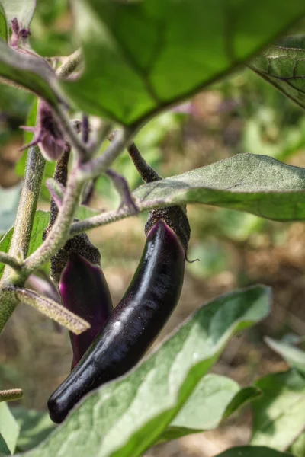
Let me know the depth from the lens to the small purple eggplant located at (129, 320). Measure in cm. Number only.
48.4
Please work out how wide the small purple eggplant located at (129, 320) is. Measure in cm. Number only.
2.7
